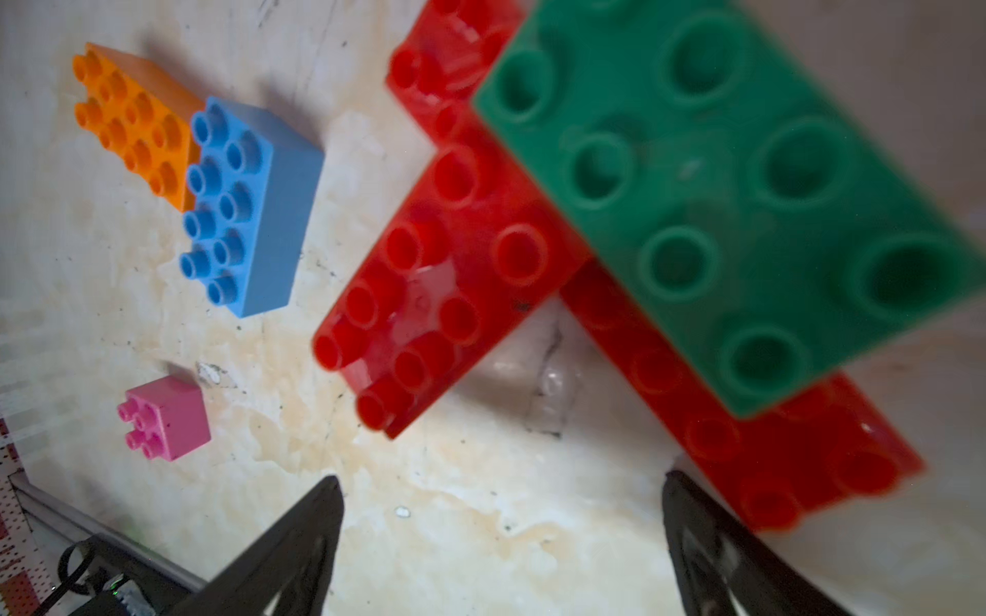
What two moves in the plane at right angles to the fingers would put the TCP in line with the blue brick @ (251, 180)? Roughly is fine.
left: 3 inches / up: 3 inches

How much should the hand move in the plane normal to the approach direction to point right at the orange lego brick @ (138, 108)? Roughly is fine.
left: 5 inches / up: 4 inches

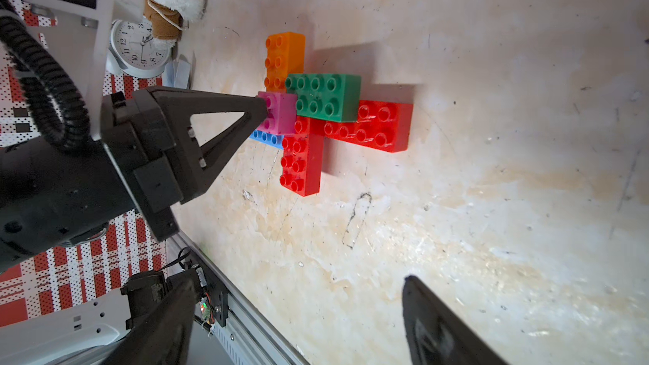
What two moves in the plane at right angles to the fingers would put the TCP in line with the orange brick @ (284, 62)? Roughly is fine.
left: 0 inches / up: 2 inches

